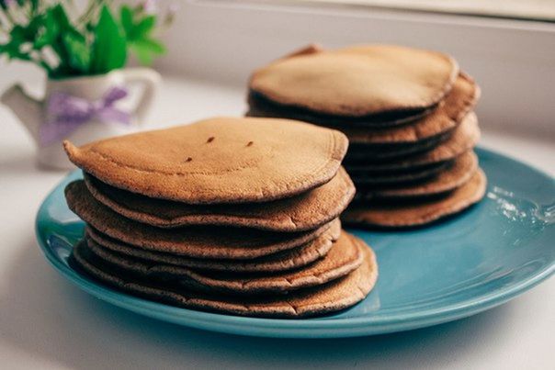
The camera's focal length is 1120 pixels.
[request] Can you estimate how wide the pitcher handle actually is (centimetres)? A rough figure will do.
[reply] 2
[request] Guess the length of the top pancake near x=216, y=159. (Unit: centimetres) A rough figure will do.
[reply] 11
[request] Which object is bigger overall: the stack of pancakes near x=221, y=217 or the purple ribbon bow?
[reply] stack of pancakes
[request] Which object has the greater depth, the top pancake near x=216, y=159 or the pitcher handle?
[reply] pitcher handle
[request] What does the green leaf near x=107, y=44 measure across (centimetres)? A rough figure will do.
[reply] 2
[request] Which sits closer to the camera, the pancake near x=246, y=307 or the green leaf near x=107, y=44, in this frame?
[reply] pancake
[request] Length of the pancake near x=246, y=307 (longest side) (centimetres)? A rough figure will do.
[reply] 12
